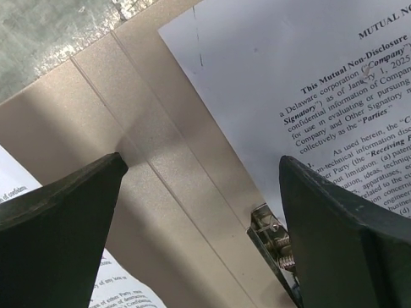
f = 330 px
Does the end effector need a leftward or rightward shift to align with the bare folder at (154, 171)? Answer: Left.
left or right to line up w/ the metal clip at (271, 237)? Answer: Right.
